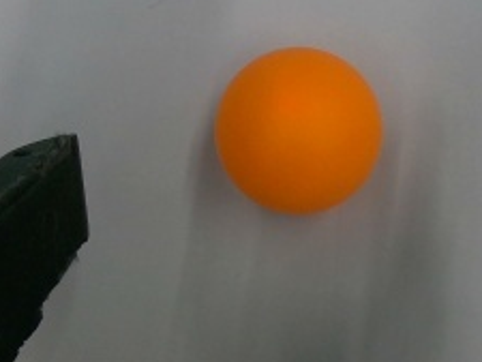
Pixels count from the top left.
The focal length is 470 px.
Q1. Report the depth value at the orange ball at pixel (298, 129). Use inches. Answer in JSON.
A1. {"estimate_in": 4.0}

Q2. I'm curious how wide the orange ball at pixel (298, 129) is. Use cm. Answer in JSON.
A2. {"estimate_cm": 3.9}

